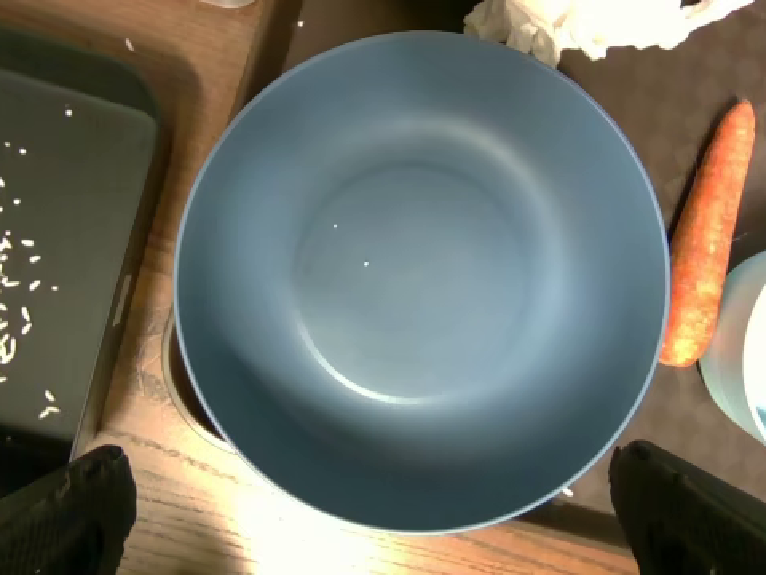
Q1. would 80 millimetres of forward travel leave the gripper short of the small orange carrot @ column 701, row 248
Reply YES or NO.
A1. YES

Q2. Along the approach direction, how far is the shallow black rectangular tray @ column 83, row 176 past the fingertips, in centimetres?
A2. 16.6 centimetres

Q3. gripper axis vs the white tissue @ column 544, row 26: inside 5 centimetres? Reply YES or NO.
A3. NO

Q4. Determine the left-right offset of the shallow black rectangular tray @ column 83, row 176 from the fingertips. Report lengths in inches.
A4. 5.2 inches left

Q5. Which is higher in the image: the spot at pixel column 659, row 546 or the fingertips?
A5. the fingertips

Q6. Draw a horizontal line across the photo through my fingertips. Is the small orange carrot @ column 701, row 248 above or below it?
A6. above

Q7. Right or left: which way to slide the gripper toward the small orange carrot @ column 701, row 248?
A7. right

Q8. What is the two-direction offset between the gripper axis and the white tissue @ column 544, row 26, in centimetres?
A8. 8.1 centimetres right and 7.6 centimetres up

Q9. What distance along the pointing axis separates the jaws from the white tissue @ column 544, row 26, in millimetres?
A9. 194 millimetres

